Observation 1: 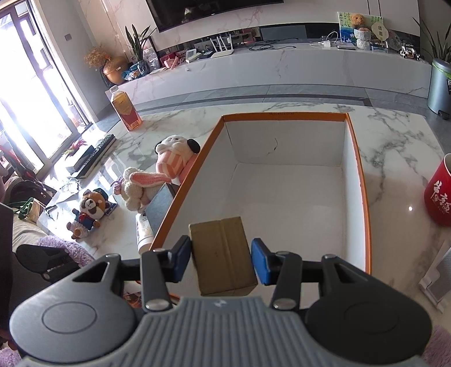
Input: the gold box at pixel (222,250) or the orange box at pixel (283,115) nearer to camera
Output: The gold box.
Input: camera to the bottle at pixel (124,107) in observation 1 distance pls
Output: Around 68.2 cm.
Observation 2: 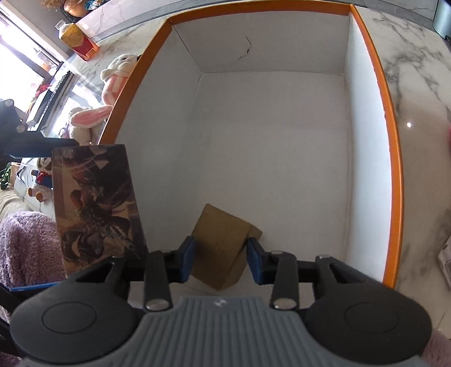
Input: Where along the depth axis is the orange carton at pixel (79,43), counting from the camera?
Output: Around 44.3 cm.
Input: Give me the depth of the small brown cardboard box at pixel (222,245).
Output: Around 14.8 cm.
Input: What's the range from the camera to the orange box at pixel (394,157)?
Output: Around 9.3 cm.
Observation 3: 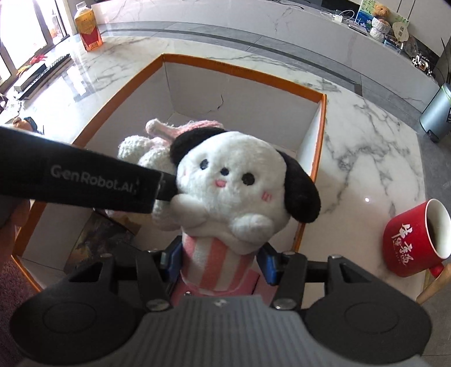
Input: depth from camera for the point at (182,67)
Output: Around 25.3 cm.
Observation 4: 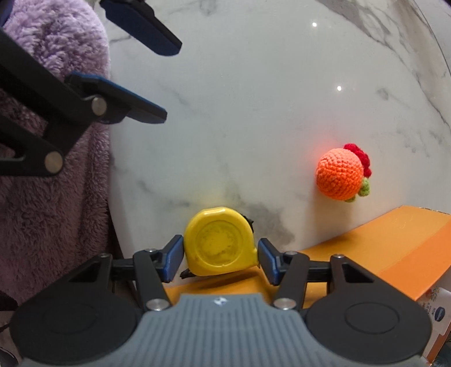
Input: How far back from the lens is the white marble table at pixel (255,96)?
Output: Around 17.3 cm.
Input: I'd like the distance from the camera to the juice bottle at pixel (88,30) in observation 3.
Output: Around 44.2 cm.
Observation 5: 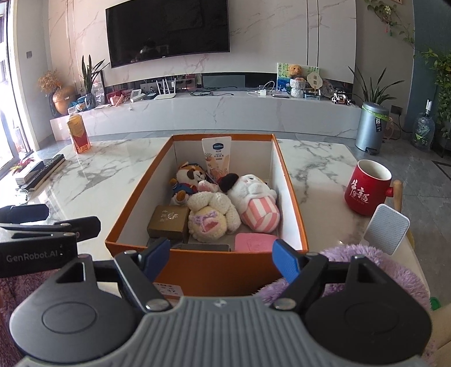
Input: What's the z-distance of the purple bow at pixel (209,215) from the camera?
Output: Around 30.5 cm.
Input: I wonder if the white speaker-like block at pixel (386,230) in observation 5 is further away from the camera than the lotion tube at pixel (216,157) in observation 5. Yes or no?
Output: No.
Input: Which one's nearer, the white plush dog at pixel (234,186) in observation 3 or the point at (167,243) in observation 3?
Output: The white plush dog at pixel (234,186) in observation 3.
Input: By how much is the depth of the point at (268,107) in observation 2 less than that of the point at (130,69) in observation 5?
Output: 161.8 cm.
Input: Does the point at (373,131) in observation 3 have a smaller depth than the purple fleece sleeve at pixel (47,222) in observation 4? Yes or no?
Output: No.
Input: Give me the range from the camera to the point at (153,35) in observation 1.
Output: Around 182.0 cm.
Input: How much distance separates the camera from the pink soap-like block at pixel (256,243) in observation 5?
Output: Around 31.5 cm.
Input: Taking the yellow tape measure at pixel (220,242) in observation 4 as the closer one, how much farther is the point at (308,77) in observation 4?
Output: Around 4.4 cm.
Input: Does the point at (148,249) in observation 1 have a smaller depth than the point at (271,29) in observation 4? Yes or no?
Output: No.
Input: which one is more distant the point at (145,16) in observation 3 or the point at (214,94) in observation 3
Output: The point at (145,16) in observation 3.
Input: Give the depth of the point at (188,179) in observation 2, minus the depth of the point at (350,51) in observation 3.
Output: -88.0 cm.
